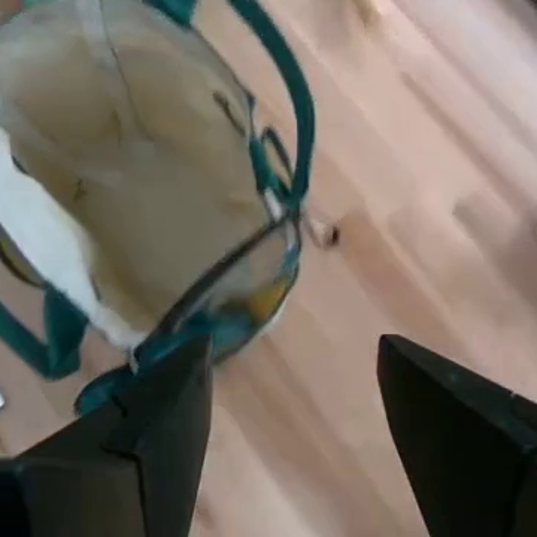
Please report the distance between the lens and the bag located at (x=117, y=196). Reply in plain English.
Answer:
Looking through the camera, the bag located at (x=117, y=196) is about 36.6cm away.
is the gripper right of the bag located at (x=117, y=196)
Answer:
yes
